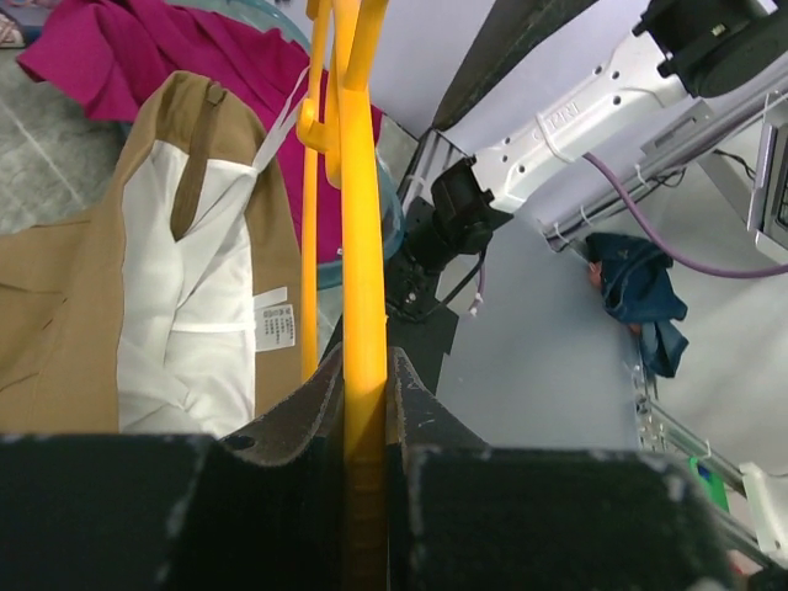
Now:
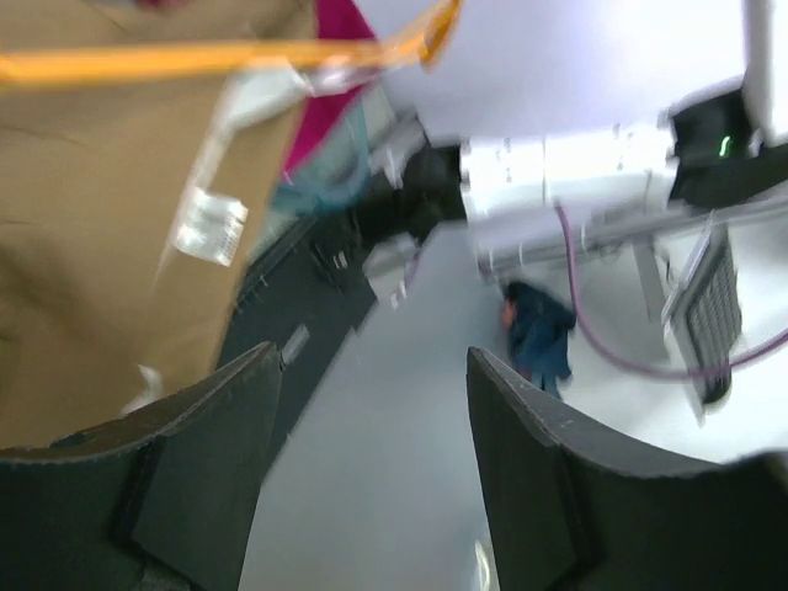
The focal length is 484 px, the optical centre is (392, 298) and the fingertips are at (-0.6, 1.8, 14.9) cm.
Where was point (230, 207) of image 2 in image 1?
[276, 295]
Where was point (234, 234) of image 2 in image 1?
[288, 315]
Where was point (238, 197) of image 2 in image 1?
[278, 284]
